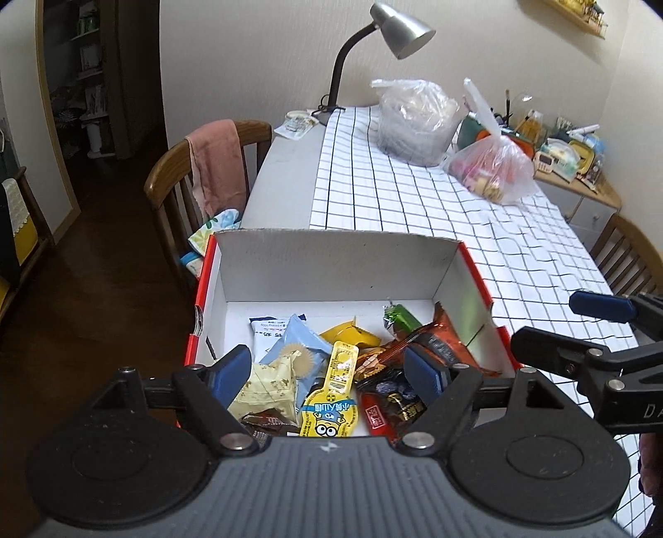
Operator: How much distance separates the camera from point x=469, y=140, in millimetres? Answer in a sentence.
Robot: The distance between the lens and point x=469, y=140 is 696 millimeters.
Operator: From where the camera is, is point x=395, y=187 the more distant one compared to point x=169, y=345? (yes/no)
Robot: no
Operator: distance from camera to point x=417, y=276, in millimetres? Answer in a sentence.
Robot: The camera sees point x=417, y=276 at a depth of 371 millimeters.
